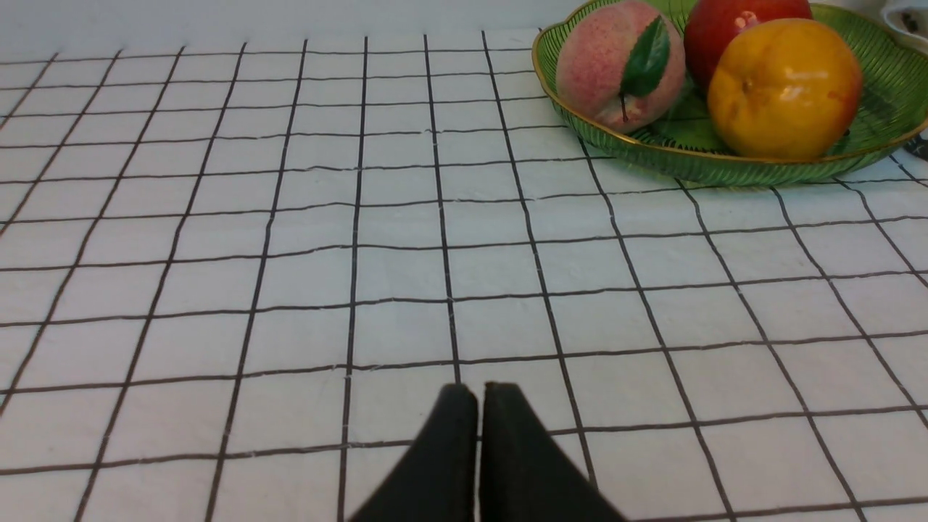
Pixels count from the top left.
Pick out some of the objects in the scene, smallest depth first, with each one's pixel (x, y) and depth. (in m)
1. orange fruit: [789, 88]; 0.336 m
2. pink peach: [594, 56]; 0.375 m
3. green basket: [684, 144]; 0.411 m

